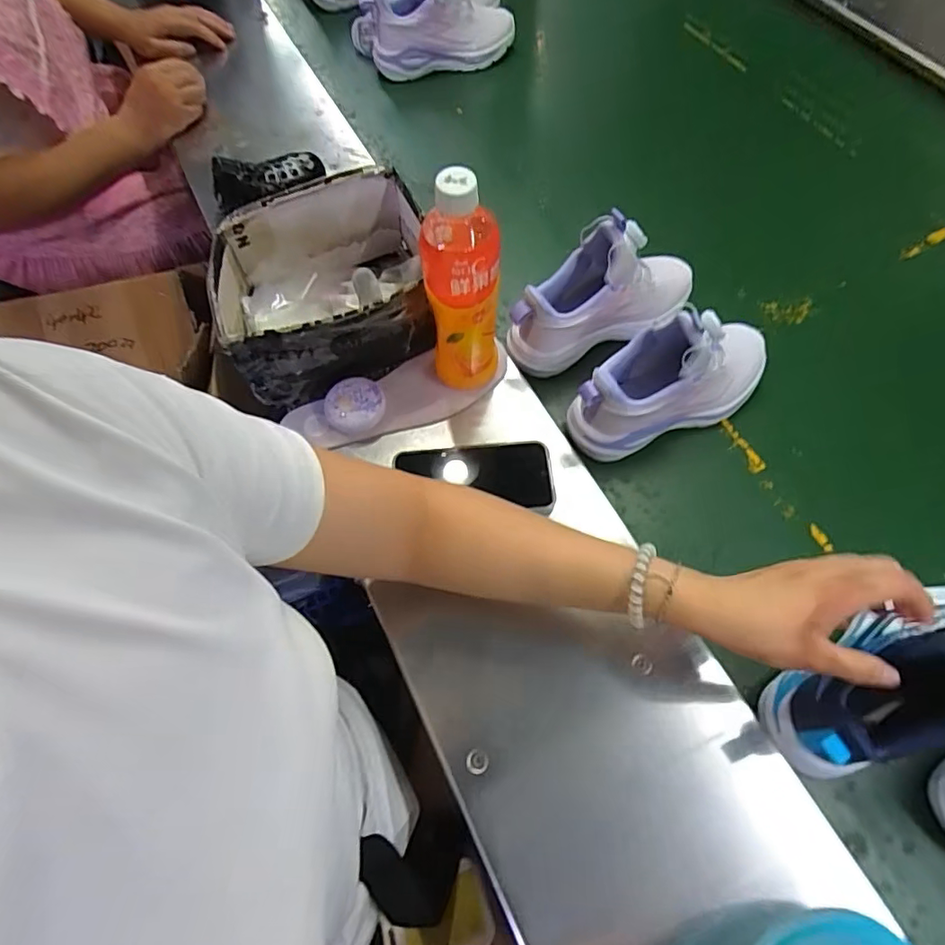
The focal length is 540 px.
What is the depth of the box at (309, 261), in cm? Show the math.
Opposite edges: (322, 177), (320, 398)
Physical size across the view ≈ 22.9 cm
Size in pixels = √((322 - 320)² + (398 - 177)²) = 221 px
Distance = focal length × physical size / size in pixels = 540 × 22.9 / 221 = 56.0 cm
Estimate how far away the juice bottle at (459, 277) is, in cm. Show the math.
Opposite edges: (459, 166), (459, 389)
Physical size across the view ≈ 20.0 cm
Size in pixels = 389 - 166 = 223 px
Distance = focal length × physical size / size in pixels = 540 × 20.0 / 223 = 48.4 cm
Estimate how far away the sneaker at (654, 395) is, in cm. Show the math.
Opposite edges: (572, 441), (759, 331)
Physical size across the view ≈ 21.2 cm
Size in pixels = √((759 - 572)² + (441 - 331)²) = 217 px
Distance = focal length × physical size / size in pixels = 540 × 21.2 / 217 = 52.8 cm
